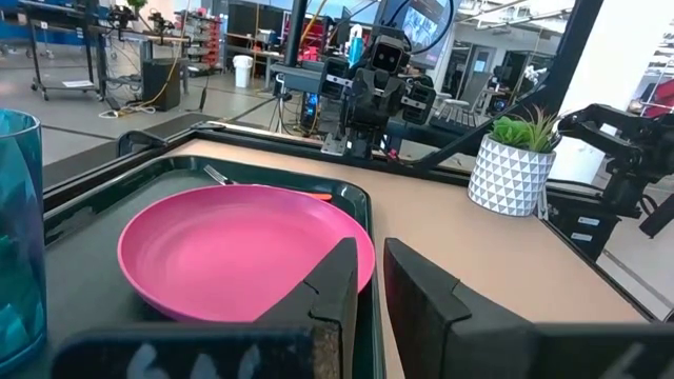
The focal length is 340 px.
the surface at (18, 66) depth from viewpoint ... 4.55 meters
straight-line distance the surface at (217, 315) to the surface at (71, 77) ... 5.81 meters
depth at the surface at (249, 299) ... 0.32 meters
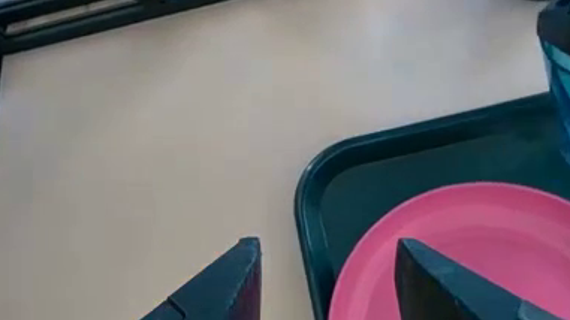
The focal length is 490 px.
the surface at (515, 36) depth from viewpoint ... 0.53 meters
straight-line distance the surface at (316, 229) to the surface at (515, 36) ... 0.31 meters
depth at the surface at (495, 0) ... 0.56 meters
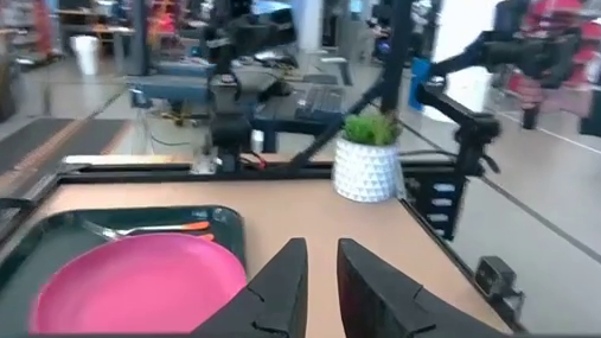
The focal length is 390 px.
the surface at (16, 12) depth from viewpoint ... 4.49 meters
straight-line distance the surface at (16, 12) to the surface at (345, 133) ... 5.33 meters
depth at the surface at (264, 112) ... 1.21 meters
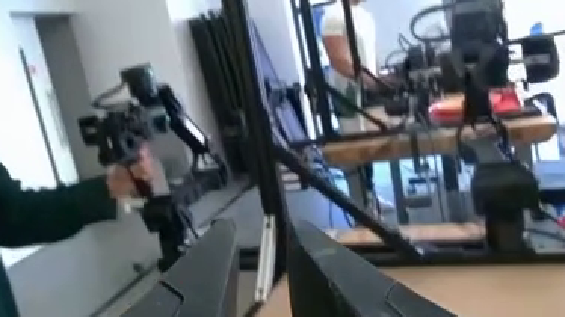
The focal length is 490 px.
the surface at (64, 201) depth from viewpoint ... 0.80 meters
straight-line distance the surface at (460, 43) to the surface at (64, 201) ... 0.67 meters
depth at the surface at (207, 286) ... 0.07 meters
